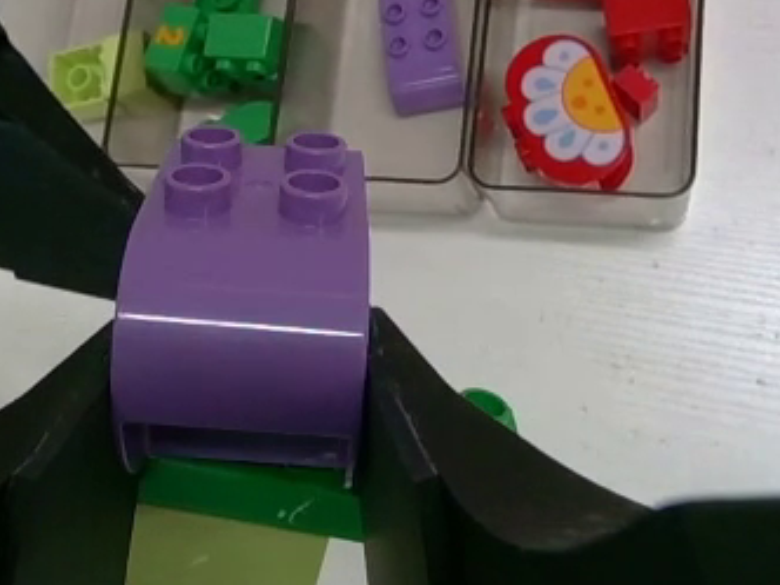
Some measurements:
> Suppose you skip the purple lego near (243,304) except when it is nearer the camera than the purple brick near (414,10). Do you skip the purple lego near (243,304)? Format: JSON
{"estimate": "no"}
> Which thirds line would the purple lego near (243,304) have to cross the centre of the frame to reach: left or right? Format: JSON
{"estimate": "right"}
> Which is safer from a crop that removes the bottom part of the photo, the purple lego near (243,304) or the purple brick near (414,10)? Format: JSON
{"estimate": "the purple brick"}
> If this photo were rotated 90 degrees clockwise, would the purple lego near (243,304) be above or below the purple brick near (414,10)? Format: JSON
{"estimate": "above"}
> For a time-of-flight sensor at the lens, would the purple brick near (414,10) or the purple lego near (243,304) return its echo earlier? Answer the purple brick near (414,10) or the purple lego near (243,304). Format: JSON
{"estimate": "the purple lego"}
